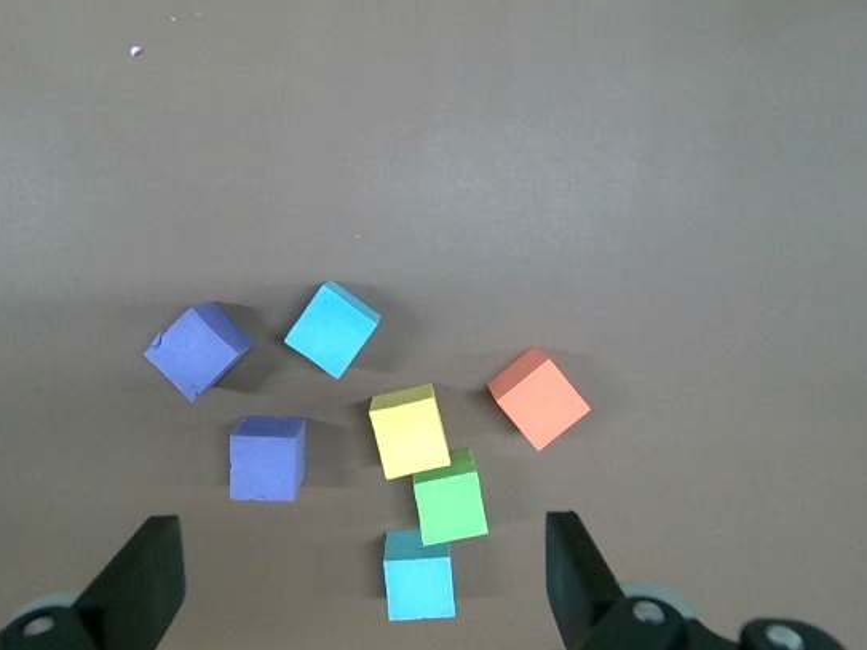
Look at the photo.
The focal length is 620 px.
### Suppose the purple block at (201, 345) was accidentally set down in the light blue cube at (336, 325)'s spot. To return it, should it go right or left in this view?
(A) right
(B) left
(B)

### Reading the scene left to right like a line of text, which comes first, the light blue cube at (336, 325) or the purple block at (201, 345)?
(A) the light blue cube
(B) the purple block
(B)

